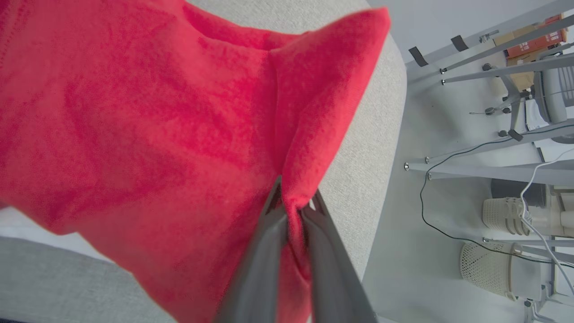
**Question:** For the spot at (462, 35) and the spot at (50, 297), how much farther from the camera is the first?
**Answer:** 0.37m

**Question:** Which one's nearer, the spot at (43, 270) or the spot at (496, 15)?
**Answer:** The spot at (43, 270)

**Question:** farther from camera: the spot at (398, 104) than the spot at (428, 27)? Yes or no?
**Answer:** No

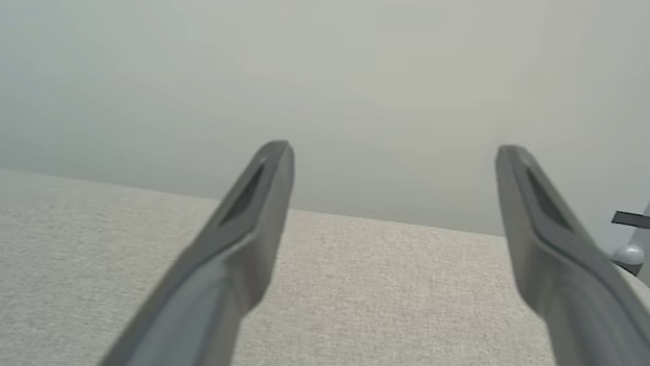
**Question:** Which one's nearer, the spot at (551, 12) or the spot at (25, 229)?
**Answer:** The spot at (25, 229)

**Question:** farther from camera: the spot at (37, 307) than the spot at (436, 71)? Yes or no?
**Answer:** No

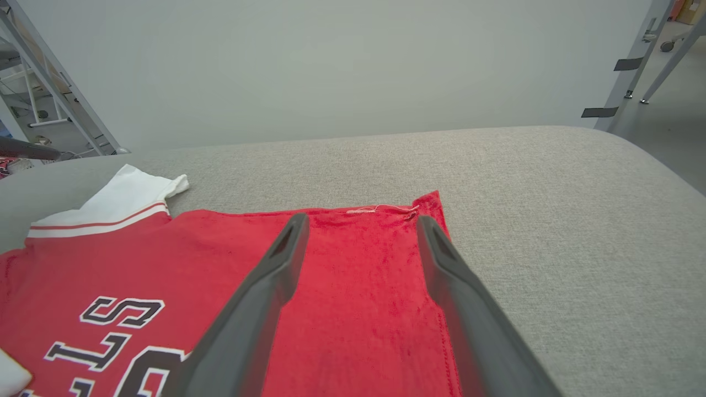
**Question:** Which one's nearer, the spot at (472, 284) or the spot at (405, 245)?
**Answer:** The spot at (472, 284)

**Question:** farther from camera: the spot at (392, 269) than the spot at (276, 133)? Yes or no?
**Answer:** No

